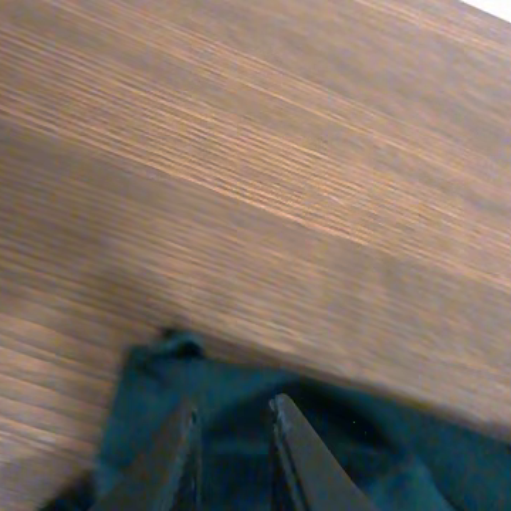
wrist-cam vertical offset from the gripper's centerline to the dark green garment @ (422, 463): down 74 millimetres
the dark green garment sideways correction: right 70 millimetres
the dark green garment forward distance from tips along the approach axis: 50 millimetres
